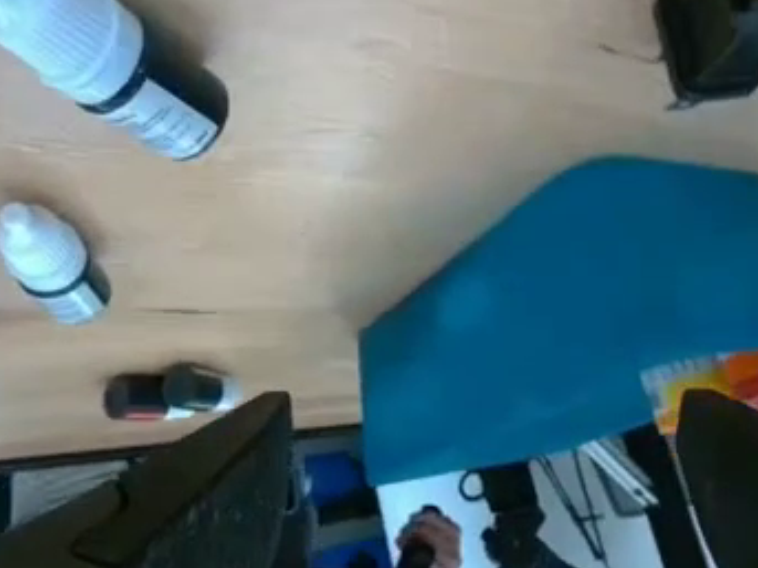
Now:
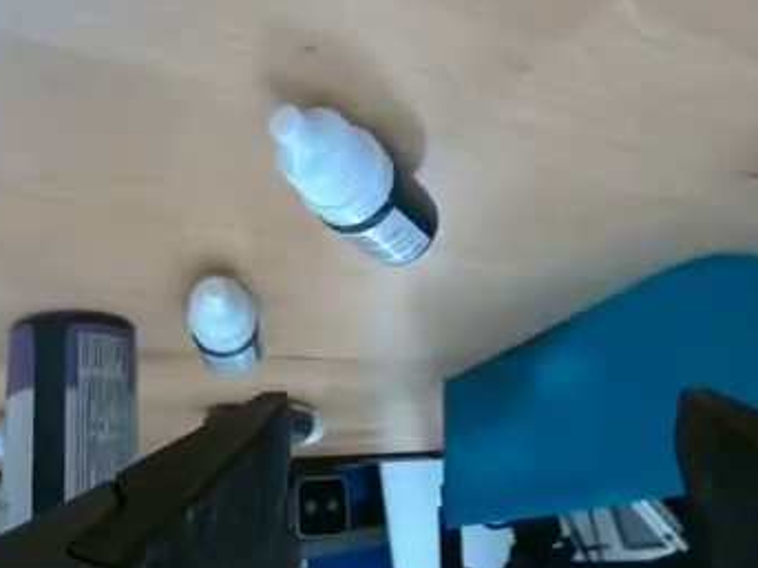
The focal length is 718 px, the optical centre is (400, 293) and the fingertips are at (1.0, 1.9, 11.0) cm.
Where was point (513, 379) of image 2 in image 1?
[419, 321]
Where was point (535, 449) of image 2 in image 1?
[454, 401]
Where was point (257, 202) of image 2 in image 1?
[13, 94]
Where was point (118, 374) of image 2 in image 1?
out of view
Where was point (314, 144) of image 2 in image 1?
out of view
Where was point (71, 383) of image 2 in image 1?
out of view
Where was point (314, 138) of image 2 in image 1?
out of view
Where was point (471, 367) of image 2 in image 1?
[383, 314]
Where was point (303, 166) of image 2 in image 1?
[7, 20]
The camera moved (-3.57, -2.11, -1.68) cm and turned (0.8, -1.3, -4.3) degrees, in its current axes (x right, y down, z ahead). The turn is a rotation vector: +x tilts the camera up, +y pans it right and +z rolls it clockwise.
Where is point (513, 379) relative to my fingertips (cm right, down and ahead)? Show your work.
In image 1: (419, 321)
Lens distortion: small
Corrected for the turn = (419, 321) rotated by (-0.8, 1.3, 4.3) degrees = (433, 333)
Disparity in x = 433 - 513 = -80 px
Pixels from centre = 433 - 400 = 33 px
Depth = (focal length × move right - pixels from centre × move ahead) / disparity = (718 × (-3.57) - 33 × (-1.68)) / (-80) = (-2563.26 - (-55.44)) / (-80) = -2507.82 / (-80) = 31.3 cm
Right of the camera = (x - centre x) × depth / focal length = (513 - 400) × 31.3 / 718 = 4.9 cm
Down from the camera = (y - centre y) × depth / focal length = (379 - 293) × 31.3 / 718 = 3.7 cm
From the fingertips = (right, down, depth) - fingertips = (4.9, 3.7, 31.3) - (1.0, 1.9, 11.0) = (3.9, 1.8, 20.3) cm
Between the fingers? no
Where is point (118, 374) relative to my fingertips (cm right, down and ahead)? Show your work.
In image 1: out of view, so can't triangulate
Estimated depth ≈ 20.6 cm
Right of the camera = (x - centre x) × depth / focal length = (118 - 400) × 20.6 / 718 = -8.1 cm
Down from the camera = (y - centre y) × depth / focal length = (374 - 293) × 20.6 / 718 = 2.3 cm
From the fingertips = (right, down, depth) - fingertips = (-8.1, 2.3, 20.6) - (1.0, 1.9, 11.0) = (-9.1, 0.4, 9.6) cm
Between the fingers? no
